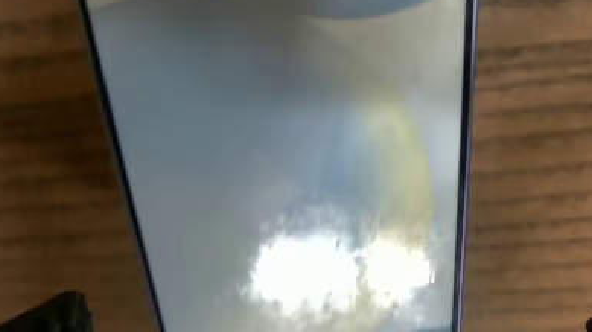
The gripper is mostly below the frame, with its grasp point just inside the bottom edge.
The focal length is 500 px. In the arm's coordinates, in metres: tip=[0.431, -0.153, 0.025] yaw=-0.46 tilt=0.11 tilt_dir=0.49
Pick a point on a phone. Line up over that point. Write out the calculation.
Phone: at (279, 6)
Spot straight below the gripper: (322, 254)
Offset right in the image: about -0.009 m
Offset up in the image: about 0.056 m
Image right, in the arm's axes = (cos(yaw), sin(yaw)) = (cos(-0.46), sin(-0.46)) = (0.896, -0.444)
Image up, in the arm's axes = (-sin(yaw), cos(yaw)) = (0.444, 0.896)
Move = offset right * image right + offset up * image up = -0.009 * (0.896, -0.444) + 0.056 * (0.444, 0.896) = (0.017, 0.054) m
Target = tip + move = (0.431, -0.153) + (0.017, 0.054) = (0.448, -0.099) m
Distance to move = sqrt(0.017^2 + 0.054^2) = 0.057 m
Lined up to begin with (within 0.02 m)? 0.057 >= 0.02, so no
